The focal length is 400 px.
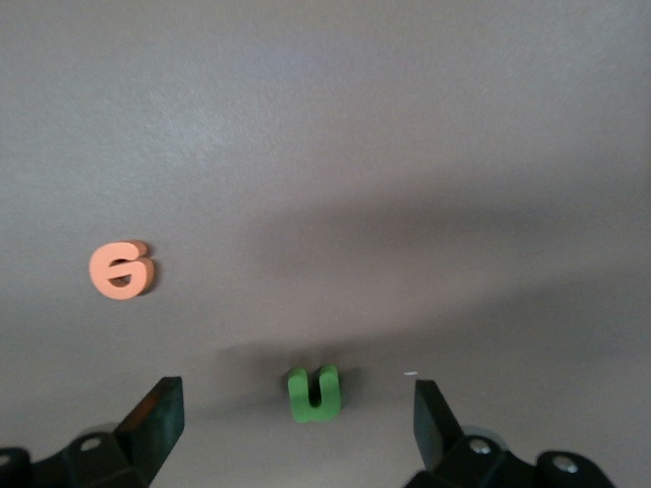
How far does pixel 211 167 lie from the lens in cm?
17.0

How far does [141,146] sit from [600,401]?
9.47 inches

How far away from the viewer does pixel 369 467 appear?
0.632ft

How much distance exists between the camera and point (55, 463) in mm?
103

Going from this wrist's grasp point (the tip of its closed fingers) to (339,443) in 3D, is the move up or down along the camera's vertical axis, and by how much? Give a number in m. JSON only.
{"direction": "down", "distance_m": 0.037}

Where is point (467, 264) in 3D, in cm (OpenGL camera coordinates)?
(6.2, -0.9, -17.5)

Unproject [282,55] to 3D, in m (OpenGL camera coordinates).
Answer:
(-0.019, 0.079, -0.162)

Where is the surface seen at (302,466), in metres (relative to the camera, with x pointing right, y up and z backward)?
(-0.013, -0.109, -0.193)

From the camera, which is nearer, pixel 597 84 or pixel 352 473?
pixel 597 84

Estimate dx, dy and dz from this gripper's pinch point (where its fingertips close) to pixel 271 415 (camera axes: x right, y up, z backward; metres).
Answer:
(-0.017, -0.022, -0.025)

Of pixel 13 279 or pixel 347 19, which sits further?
pixel 13 279

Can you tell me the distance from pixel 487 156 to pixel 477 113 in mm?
18

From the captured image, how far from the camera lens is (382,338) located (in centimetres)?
18.2

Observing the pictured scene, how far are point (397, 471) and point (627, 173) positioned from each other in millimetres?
173

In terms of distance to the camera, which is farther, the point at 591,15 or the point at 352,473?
the point at 352,473

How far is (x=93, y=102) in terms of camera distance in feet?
0.547

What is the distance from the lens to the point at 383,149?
0.551ft

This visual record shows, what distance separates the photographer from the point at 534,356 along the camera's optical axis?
18.2 cm

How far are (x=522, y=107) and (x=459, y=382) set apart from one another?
0.414 ft

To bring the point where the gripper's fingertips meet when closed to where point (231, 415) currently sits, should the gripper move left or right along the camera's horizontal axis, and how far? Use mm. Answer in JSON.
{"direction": "left", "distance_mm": 36}

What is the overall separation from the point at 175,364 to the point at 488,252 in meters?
0.154

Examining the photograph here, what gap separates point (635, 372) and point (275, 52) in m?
0.217

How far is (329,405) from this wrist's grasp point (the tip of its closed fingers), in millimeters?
23

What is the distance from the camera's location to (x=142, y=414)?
0.121m

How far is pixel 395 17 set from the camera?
6.27 inches
